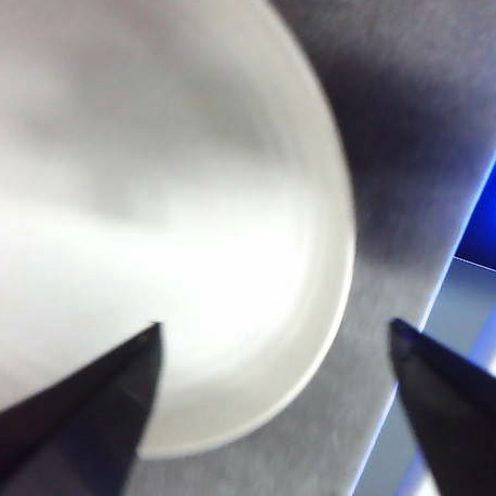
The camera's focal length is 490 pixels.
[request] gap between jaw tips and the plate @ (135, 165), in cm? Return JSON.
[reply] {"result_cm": 8.1}
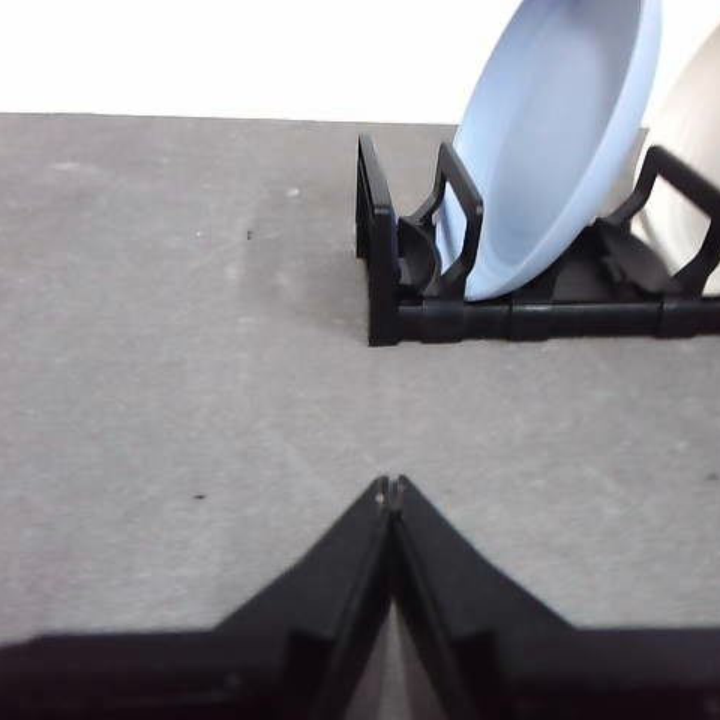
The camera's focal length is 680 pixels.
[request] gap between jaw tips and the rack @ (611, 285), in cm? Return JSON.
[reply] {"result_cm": 34.5}
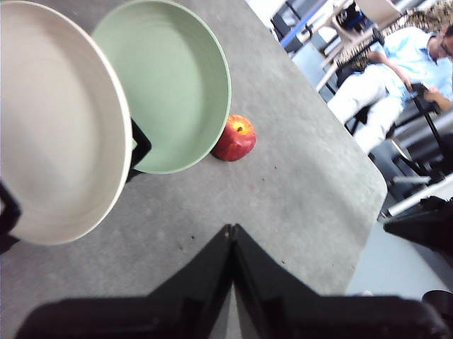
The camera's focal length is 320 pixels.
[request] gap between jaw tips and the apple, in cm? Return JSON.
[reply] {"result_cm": 37.5}
